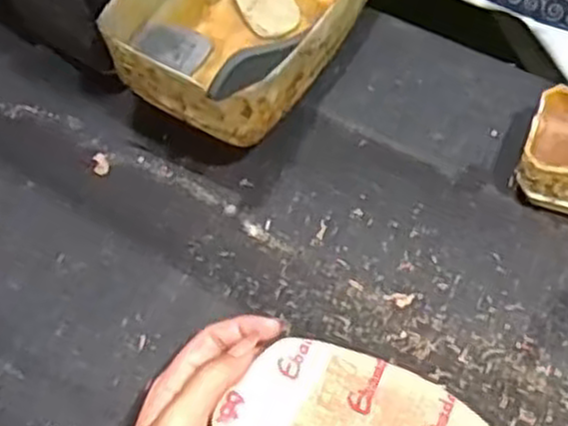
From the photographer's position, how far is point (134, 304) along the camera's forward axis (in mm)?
463

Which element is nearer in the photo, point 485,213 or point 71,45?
point 485,213

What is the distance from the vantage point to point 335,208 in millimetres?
514

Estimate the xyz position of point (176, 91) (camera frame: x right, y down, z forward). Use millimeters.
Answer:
(-64, -73, 469)

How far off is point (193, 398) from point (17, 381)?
0.14 metres

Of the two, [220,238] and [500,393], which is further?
[220,238]

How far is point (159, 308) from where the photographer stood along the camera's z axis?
461mm

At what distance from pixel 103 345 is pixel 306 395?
0.13m

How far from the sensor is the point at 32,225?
19.68 inches

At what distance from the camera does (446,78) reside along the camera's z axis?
1.724 feet

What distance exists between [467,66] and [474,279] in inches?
5.96

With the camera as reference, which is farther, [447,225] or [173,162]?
[173,162]

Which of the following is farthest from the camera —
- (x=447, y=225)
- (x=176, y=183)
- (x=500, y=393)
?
(x=176, y=183)

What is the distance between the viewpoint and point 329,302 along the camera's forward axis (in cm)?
48.2

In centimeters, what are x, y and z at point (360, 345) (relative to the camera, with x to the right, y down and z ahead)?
(4.5, 7.6, 46.2)

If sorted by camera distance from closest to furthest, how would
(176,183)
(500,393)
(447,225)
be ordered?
(500,393), (447,225), (176,183)

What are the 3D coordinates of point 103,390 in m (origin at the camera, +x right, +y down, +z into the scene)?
(-0.097, 0.095, 0.441)

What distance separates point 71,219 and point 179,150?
93 mm

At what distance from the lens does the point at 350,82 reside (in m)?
0.53

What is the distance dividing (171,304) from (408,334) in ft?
0.46

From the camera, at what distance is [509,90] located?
0.52 metres

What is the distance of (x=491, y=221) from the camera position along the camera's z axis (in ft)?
1.57

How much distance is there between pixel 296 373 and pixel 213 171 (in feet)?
0.66
